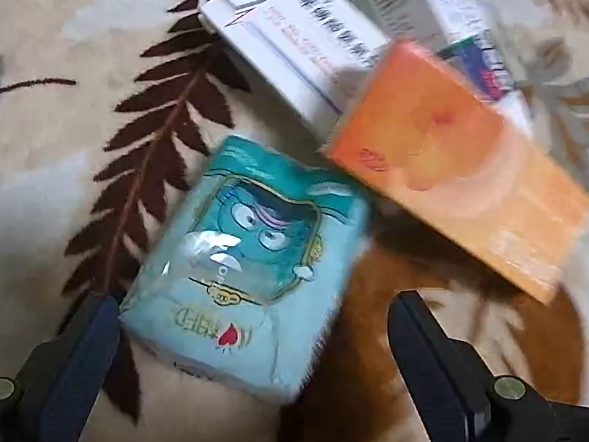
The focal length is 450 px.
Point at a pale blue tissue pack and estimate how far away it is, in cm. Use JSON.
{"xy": [235, 297], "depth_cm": 11.5}
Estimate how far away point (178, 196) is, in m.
0.158
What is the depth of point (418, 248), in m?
0.158
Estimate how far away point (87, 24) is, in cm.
18.8
